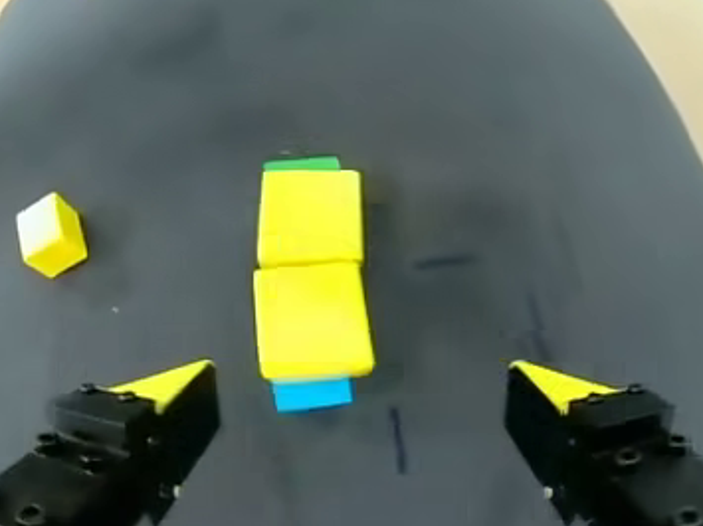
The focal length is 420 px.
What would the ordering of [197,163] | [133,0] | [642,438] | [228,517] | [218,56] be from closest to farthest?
[642,438] → [228,517] → [197,163] → [218,56] → [133,0]

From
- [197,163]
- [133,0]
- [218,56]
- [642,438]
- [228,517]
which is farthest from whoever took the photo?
[133,0]

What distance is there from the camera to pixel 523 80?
26.2 cm

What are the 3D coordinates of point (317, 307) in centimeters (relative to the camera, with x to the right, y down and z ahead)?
(-0.9, 1.2, 11.3)

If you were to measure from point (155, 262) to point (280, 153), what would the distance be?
0.306ft

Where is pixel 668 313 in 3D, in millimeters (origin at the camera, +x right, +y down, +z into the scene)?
(196, 37, 206)

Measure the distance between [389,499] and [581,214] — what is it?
194 mm

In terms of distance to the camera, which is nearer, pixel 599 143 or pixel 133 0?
pixel 599 143

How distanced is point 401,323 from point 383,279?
24mm

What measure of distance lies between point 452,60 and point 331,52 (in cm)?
8.6

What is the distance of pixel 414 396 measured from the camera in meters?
0.190

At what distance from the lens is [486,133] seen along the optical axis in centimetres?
24.3

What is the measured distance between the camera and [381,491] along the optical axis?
17.4cm

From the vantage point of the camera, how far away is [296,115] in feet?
0.793

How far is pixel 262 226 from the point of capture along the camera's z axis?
0.121 meters

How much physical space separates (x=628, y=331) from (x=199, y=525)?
0.251m

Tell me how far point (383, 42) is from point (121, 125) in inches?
7.49

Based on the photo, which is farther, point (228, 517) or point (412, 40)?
point (412, 40)

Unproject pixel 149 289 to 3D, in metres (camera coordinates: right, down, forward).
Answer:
(-0.106, 0.016, 0.202)

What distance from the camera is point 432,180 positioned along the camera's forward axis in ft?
0.753

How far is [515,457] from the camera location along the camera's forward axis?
180 millimetres

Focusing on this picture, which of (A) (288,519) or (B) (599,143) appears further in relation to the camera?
(B) (599,143)

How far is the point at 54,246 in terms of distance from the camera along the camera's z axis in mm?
180
